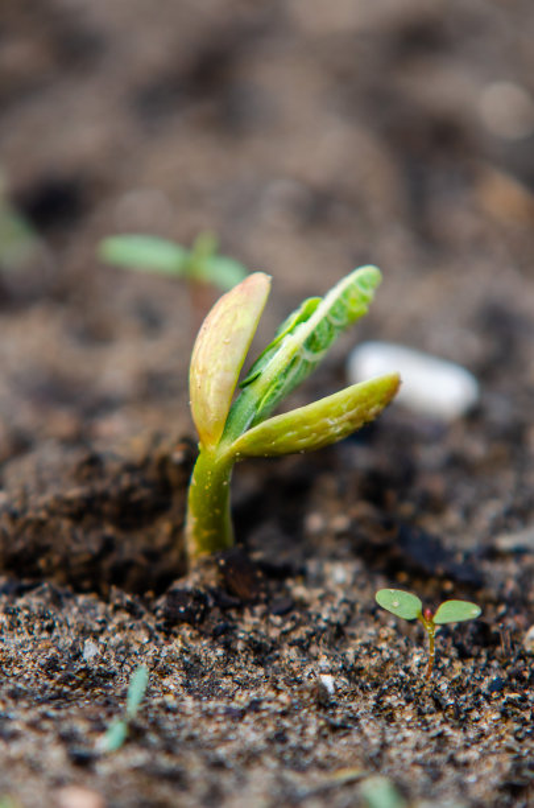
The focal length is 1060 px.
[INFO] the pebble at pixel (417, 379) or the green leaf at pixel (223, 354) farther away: pebble
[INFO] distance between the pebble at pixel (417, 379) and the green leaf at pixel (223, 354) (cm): 5.8
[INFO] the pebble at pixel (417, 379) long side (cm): 2.0
